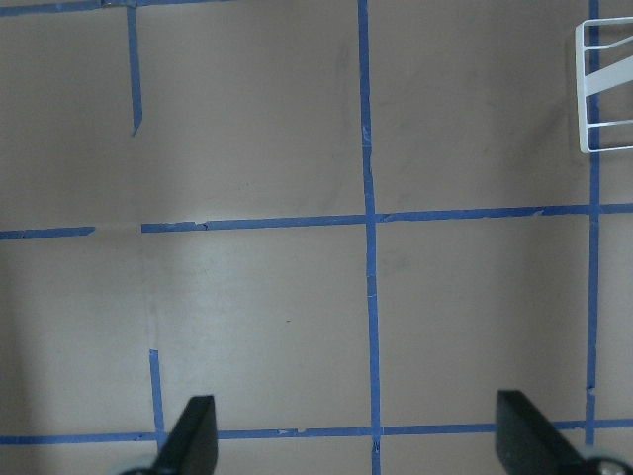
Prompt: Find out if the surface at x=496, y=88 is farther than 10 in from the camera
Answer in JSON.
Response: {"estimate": true}

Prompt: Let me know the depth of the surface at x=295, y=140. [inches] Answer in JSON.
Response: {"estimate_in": 19.4}

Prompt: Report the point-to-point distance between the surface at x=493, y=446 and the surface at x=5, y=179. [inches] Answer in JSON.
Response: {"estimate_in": 24.4}

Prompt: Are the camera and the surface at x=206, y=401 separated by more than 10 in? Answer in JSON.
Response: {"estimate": false}

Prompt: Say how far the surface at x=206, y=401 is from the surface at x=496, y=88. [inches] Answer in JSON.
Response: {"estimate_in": 18.0}

